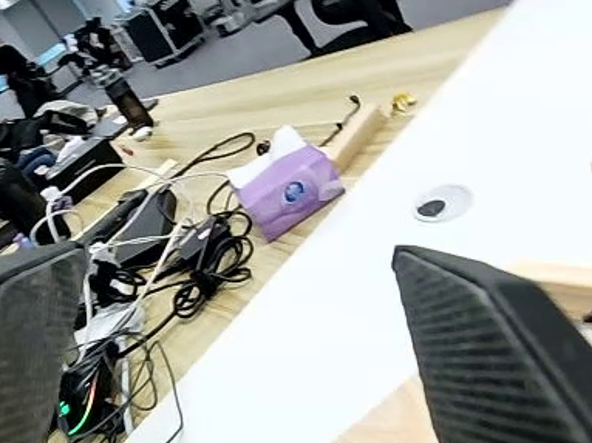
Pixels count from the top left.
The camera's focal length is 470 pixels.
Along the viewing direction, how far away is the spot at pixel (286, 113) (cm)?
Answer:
85 cm
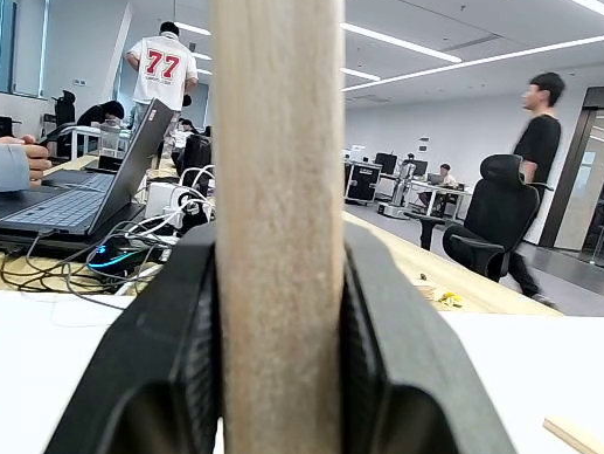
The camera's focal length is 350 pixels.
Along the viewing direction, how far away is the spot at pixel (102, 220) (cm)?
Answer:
52 cm
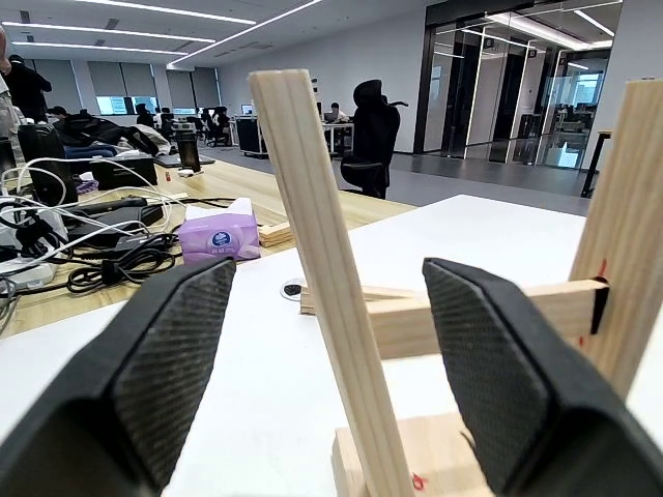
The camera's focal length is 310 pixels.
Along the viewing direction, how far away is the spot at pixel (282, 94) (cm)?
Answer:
9 cm
